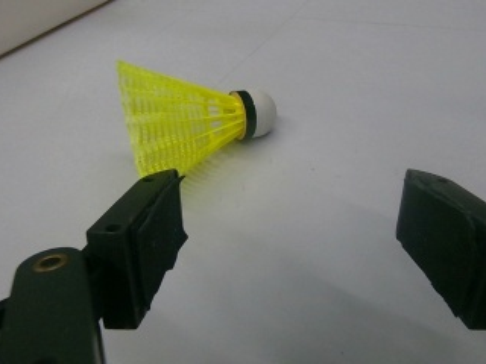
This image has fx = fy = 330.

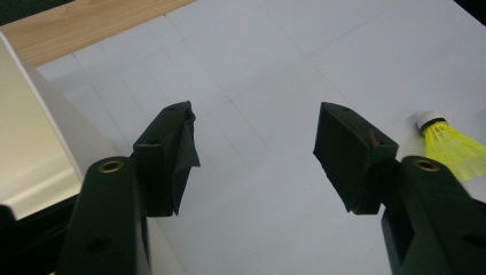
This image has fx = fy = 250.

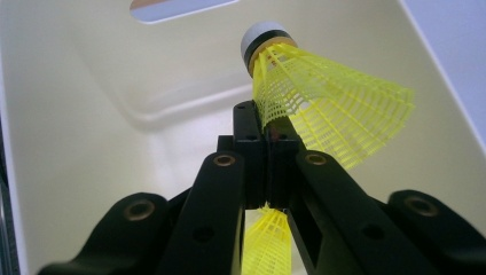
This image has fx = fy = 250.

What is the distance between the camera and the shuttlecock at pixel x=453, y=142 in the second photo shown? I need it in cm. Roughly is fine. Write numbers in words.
twenty-six centimetres
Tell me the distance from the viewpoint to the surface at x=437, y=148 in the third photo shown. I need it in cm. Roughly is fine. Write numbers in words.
twenty-six centimetres
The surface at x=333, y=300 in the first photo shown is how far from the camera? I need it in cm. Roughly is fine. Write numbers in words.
twelve centimetres
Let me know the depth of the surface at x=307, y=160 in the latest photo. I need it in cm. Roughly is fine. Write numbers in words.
eight centimetres
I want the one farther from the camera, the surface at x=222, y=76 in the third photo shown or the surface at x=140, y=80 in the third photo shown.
the surface at x=222, y=76 in the third photo shown
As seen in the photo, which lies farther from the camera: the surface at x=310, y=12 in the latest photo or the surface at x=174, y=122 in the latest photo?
the surface at x=310, y=12 in the latest photo
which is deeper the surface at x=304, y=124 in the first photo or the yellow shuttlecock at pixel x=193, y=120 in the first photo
the surface at x=304, y=124 in the first photo
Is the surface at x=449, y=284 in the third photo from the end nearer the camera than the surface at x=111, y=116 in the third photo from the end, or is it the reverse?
the surface at x=449, y=284 in the third photo from the end
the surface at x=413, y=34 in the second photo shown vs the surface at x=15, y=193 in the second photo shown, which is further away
the surface at x=413, y=34 in the second photo shown
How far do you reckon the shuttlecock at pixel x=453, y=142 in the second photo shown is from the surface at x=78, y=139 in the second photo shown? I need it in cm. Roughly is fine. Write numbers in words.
thirty-four centimetres
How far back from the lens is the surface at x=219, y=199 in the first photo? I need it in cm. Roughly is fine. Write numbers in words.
sixteen centimetres
